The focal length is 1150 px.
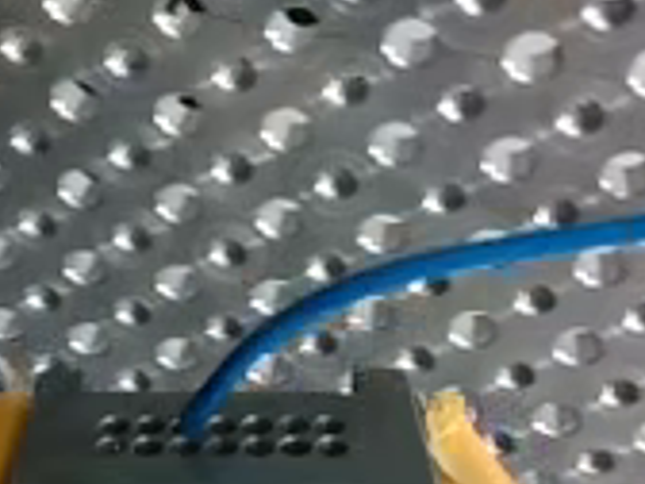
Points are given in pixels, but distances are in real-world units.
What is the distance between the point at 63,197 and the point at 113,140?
0.018 meters

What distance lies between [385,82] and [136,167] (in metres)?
0.052

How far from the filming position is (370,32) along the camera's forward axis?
0.654 feet

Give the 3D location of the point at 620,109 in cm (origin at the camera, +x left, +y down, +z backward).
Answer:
(-5.0, -2.2, -20.2)

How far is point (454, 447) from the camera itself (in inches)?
4.90

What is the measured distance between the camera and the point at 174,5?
20.1 cm

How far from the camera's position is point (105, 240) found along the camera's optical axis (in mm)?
233

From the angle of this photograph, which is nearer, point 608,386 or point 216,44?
point 216,44

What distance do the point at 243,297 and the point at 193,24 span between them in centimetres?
6.1

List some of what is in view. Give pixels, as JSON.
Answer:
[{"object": "blue cable", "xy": [570, 236]}]

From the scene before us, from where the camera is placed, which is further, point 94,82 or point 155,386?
point 155,386

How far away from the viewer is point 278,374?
24.8 cm

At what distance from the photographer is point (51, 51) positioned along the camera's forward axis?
209 mm

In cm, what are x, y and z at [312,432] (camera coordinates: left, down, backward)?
(0.1, 2.0, -11.9)

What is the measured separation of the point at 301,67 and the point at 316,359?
0.068 metres

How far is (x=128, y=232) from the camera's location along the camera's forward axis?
0.757ft

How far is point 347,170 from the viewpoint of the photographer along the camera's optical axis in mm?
216

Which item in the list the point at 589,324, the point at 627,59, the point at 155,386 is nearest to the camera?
the point at 627,59
